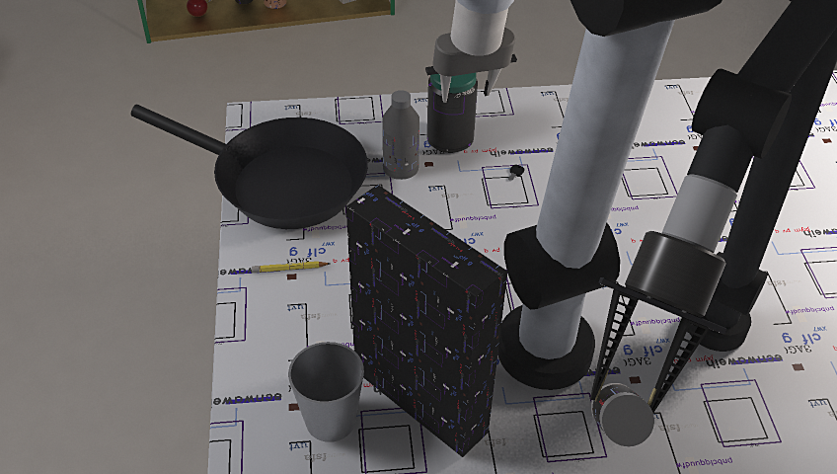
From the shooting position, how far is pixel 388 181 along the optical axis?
156.8cm

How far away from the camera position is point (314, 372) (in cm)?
122.9

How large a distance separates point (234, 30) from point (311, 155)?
1.81 m

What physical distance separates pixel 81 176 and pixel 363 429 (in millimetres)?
1813

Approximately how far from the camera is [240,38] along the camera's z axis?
3.25 m

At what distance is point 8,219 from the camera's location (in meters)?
2.64

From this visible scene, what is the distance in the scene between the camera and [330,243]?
147.0cm

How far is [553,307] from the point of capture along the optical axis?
1207mm

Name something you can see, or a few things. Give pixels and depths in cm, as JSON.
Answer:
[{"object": "pan", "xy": [280, 168], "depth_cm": 158.0}, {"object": "cup", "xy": [327, 382], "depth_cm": 124.8}]

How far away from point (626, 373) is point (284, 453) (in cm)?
46.6

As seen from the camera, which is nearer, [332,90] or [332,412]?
[332,412]

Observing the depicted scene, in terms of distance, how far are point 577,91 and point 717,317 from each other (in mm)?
502

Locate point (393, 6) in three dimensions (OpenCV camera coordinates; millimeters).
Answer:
(-86, -790, 3329)

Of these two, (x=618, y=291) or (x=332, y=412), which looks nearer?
(x=618, y=291)

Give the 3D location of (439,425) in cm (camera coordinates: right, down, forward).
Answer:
(2.6, 23.5, 121.2)

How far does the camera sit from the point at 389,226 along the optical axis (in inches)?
41.78

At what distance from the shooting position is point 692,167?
89.5 centimetres

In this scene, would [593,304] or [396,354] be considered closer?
[396,354]
